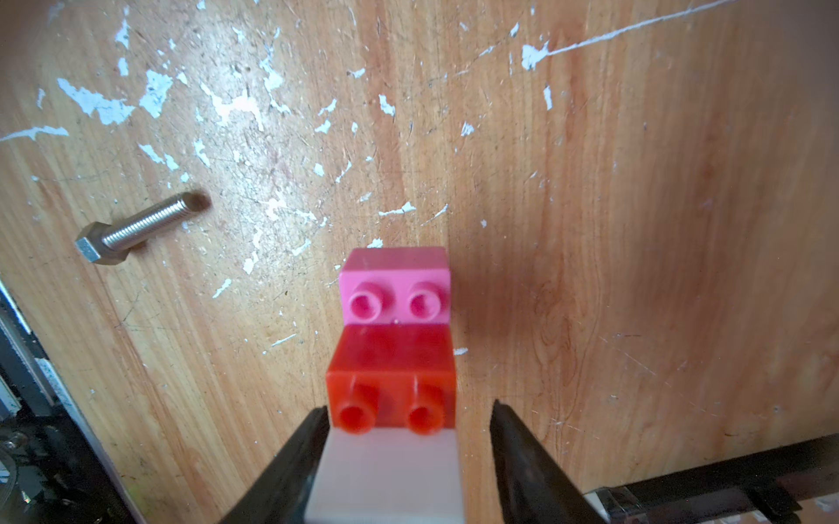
If the grey metal bolt @ (103, 241) were turned to face the pink brick @ (394, 282), would it be facing to the right or left in the photo? Right
If a zoomed-in crop is centered on the grey metal bolt @ (103, 241) and I want it on the pink brick @ (394, 282) instead, which way do I slide the crop, right or left? Right
In a camera frame with z pointing forward, is the z-offset from the pink brick @ (394, 282) to the grey metal bolt @ (103, 241) negative or positive? Positive
